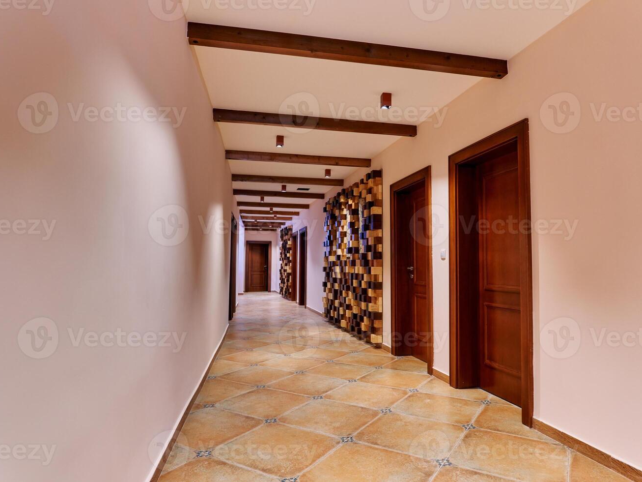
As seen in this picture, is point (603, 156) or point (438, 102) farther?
point (438, 102)

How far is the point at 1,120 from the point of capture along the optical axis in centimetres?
85

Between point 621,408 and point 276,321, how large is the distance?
634cm

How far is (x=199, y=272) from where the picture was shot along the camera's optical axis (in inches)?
135

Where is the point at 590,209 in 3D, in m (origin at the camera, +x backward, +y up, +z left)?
(-2.31, 0.17, -1.50)

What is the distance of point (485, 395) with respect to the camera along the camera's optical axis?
11.2 ft

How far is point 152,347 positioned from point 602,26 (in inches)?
112

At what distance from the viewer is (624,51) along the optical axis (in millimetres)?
2116

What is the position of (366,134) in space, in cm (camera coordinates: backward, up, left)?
(-475, 120, -52)

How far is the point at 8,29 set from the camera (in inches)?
34.2

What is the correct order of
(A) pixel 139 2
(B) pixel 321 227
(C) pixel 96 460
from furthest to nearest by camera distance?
1. (B) pixel 321 227
2. (A) pixel 139 2
3. (C) pixel 96 460

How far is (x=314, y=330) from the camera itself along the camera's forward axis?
6.84 m

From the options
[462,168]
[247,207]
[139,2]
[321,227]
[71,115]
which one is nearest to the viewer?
[71,115]

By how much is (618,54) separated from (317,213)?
7.38 meters

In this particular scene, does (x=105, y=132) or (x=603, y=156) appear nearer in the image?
(x=105, y=132)

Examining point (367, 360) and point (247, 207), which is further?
point (247, 207)

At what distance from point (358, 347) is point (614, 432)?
11.3 feet

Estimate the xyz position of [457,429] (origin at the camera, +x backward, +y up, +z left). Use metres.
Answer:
(-2.71, -1.21, -0.88)

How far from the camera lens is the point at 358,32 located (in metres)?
2.70

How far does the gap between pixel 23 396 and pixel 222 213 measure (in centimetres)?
452

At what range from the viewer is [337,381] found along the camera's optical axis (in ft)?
12.6

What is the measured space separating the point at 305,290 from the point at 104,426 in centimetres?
935

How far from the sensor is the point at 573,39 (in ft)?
7.96
